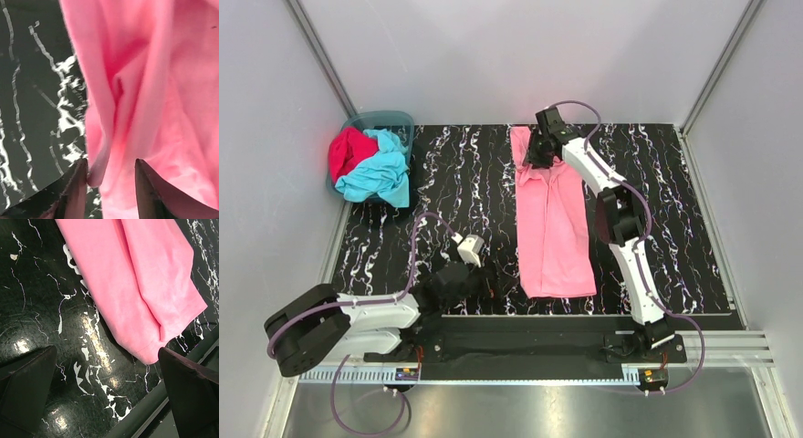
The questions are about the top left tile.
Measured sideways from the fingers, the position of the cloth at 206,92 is 6.4 cm to the right.
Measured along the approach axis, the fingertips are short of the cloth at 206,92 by 4.5 cm.
